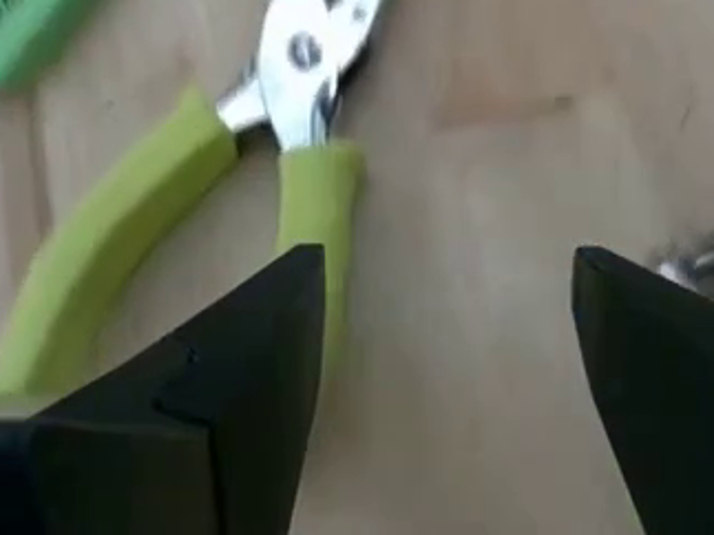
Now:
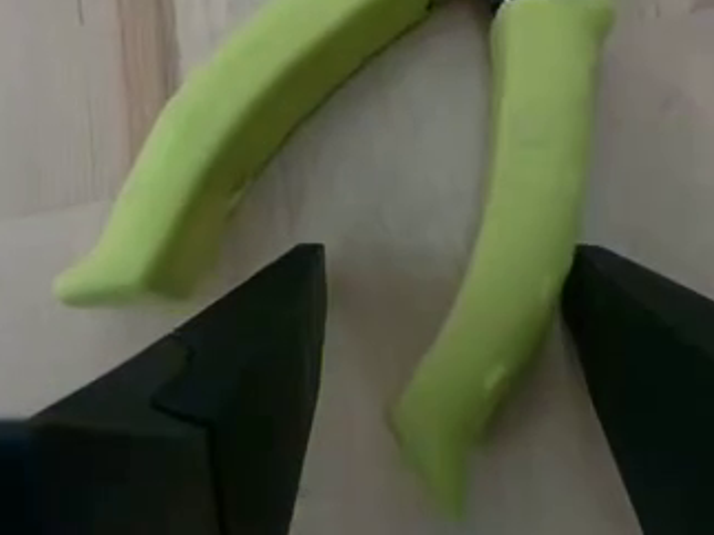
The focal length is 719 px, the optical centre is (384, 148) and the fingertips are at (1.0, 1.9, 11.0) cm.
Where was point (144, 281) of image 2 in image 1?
[26, 388]
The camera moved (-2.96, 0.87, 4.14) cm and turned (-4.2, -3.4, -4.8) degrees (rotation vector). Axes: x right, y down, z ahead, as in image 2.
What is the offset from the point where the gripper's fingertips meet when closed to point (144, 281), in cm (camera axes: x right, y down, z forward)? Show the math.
Same point in image 1: (26, 388)
Lens distortion: small
Corrected for the turn = (26, 388) rotated by (4.2, 3.4, 4.8) degrees = (68, 298)
Disparity in x = 68 - 144 = -76 px
Pixels from centre = 68 - 384 = -316 px
Depth = (focal length * move right - pixels from centre * move ahead) / disparity = (719 * (-2.96) - (-316) * 4.14) / (-76) = (-2128.24 - (-1308.24)) / (-76) = -820 / (-76) = 10.8 cm
Right of the camera = (x - centre x) * depth / focal length = (144 - 384) * 10.8 / 719 = -3.6 cm
Down from the camera = (y - centre y) * depth / focal length = (281 - 148) * 10.8 / 719 = 2.0 cm
Offset = (right, down, depth) - fingertips = (-3.6, 2.0, 10.8) - (1.0, 1.9, 11.0) = (-4.6, 0.1, -0.2) cm
Between the fingers? maybe
